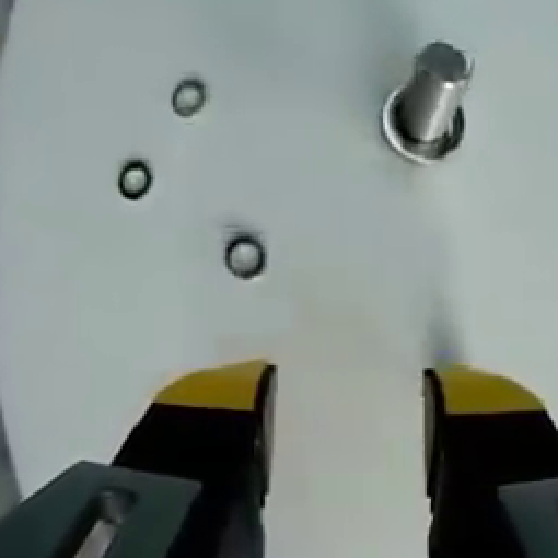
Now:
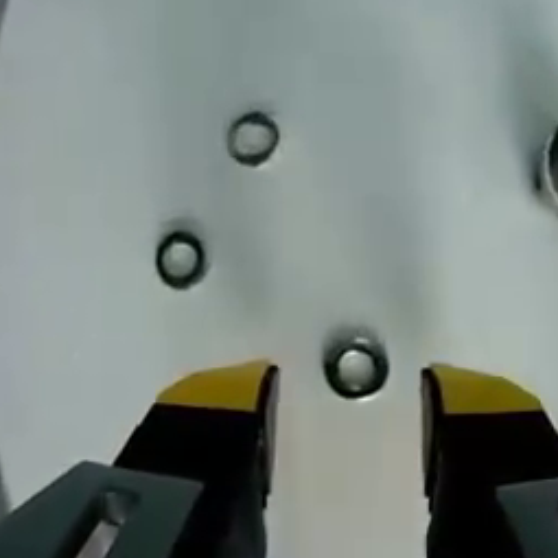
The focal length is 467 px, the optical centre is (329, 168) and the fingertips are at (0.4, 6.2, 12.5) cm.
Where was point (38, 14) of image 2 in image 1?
[39, 10]
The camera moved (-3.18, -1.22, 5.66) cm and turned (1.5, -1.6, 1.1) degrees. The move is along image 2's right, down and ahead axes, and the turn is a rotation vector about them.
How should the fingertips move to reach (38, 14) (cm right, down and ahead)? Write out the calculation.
Match in image 1: (39, 10)
Lens distortion: too large to triangulate
Estimated depth ~ 18.5 cm
Right of the camera ~ -14.1 cm
Down from the camera ~ -7.4 cm
Offset = (right, down, depth) - fingertips = (-14.1, -7.4, 18.5) - (0.4, 6.2, 12.5) = (-14.5, -13.6, 6.0) cm
Would the fingertips close on that exact spot? no
